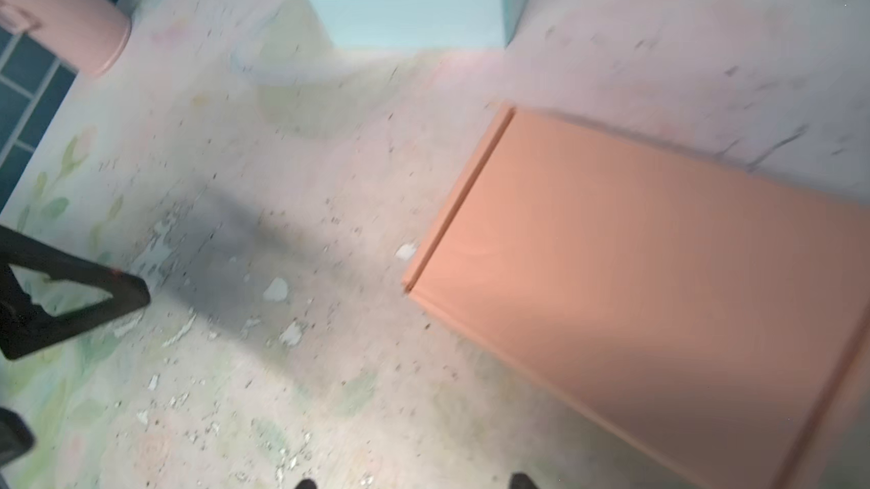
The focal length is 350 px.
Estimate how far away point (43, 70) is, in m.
0.489
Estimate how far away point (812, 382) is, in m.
0.111
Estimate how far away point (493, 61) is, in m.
0.231
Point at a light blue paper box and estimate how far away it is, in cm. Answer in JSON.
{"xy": [375, 10], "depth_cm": 24.5}
